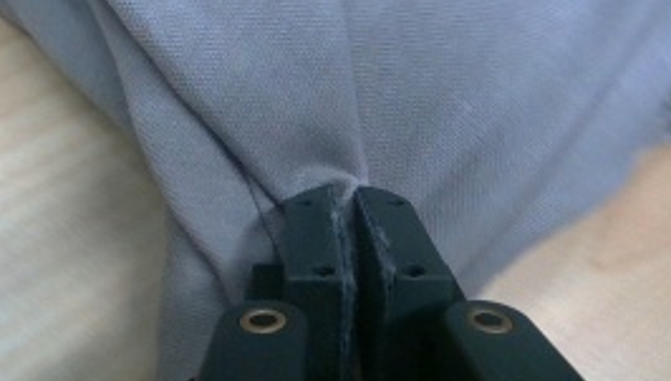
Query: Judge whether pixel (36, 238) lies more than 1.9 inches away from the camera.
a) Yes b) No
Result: a
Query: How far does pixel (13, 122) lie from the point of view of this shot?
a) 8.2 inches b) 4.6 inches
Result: b
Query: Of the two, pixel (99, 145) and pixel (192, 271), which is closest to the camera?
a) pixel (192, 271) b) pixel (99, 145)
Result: a
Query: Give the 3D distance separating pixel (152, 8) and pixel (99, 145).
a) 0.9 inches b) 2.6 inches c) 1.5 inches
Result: c
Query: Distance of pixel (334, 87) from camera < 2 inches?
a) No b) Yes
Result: a
